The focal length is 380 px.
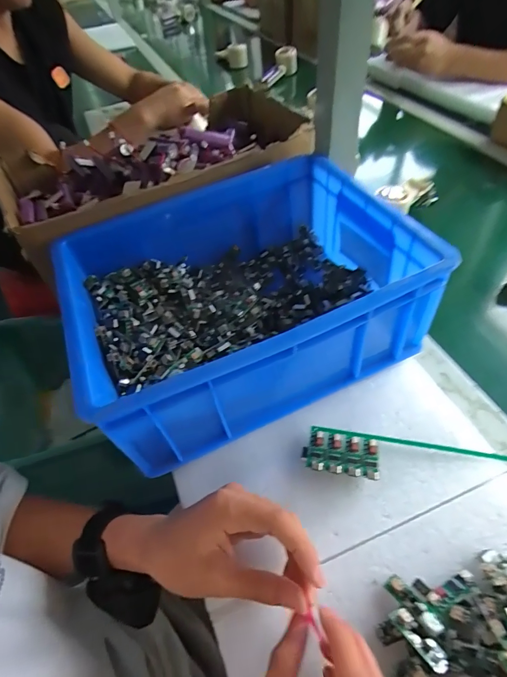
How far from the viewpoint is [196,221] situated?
47.1cm

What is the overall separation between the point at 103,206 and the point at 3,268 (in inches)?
33.01

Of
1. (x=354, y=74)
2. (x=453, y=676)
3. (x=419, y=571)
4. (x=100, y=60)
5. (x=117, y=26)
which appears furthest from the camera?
(x=117, y=26)

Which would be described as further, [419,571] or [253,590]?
[419,571]

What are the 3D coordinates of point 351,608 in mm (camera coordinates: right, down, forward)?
(73, 199, 281)

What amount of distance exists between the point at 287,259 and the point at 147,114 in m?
0.480

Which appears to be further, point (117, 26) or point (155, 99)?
point (117, 26)

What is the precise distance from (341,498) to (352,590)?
66mm

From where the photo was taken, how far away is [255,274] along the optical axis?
516mm

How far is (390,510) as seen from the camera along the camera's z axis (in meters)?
0.320

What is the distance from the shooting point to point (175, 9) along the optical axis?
1.651 meters

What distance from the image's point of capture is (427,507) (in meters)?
0.319

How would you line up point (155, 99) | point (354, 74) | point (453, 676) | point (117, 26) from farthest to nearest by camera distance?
point (117, 26) > point (155, 99) > point (354, 74) > point (453, 676)

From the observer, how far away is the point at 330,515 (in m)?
0.320

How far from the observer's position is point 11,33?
2.761 feet

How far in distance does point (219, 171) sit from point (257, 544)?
0.412 metres

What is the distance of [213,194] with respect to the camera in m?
0.458

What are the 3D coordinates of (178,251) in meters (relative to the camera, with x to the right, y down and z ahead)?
(-0.097, -0.112, 0.493)

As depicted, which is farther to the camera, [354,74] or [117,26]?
[117,26]

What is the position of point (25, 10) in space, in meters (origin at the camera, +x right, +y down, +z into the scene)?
(-0.487, -0.700, 0.814)

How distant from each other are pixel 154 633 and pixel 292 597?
0.251 m

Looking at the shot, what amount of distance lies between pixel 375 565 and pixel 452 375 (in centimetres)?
23.6

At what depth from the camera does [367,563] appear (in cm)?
29.9
